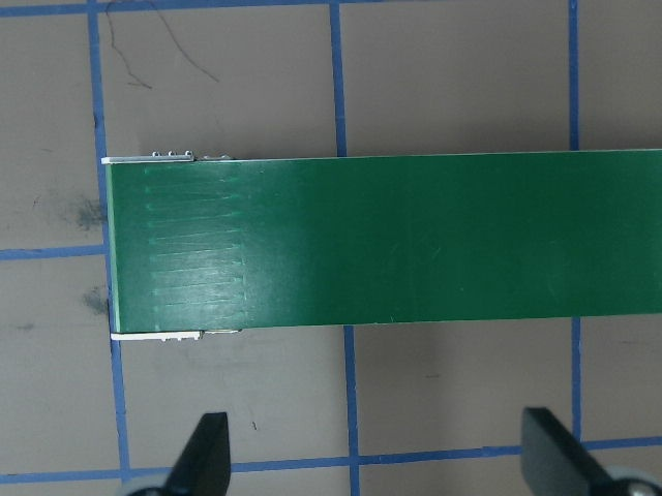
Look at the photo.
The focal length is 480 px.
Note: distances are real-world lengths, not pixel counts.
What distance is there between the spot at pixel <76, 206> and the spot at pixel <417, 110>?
around 36.1 centimetres
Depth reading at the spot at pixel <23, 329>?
around 49.0 centimetres
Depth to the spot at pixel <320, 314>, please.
around 42.3 centimetres
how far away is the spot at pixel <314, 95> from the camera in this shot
around 48.6 centimetres
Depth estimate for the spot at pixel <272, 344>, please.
around 49.9 centimetres
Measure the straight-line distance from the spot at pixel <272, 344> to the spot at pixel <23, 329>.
around 25.6 centimetres
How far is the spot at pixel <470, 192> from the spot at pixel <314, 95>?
around 18.6 centimetres
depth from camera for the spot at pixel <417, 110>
around 48.9 centimetres
